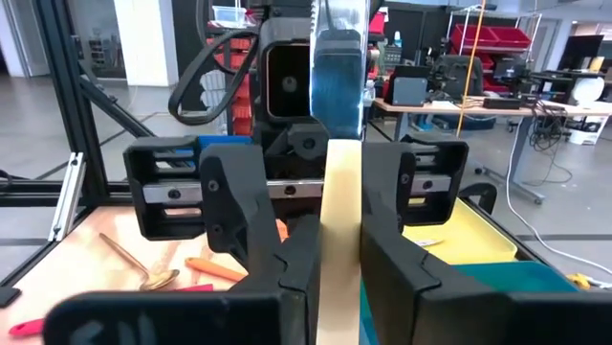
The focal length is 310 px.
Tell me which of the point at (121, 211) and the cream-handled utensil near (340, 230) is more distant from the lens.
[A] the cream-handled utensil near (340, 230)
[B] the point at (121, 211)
[B]
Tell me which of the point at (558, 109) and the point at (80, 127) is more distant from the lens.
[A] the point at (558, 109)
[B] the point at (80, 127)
[A]
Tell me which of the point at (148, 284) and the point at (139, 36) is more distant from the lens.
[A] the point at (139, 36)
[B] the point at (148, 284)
[A]
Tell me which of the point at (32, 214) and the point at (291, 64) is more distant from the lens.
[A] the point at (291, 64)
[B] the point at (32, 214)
[B]
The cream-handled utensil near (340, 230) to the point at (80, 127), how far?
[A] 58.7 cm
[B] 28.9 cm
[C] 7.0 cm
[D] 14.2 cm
[A]
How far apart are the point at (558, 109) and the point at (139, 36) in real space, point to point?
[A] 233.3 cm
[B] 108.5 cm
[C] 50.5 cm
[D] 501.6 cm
[D]
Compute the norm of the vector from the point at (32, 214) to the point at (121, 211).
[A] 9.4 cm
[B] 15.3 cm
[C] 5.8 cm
[B]
